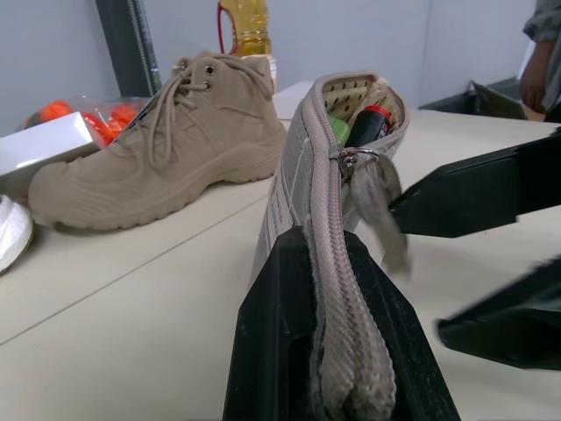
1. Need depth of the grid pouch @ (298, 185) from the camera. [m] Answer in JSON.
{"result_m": 0.111}
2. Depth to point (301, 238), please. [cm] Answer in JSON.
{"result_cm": 7.8}
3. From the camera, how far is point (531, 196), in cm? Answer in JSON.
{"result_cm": 14.0}
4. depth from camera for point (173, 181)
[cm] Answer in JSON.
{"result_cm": 31.9}
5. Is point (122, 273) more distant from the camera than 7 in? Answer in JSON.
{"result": true}
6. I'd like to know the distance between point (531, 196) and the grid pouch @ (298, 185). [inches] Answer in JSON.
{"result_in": 4.0}
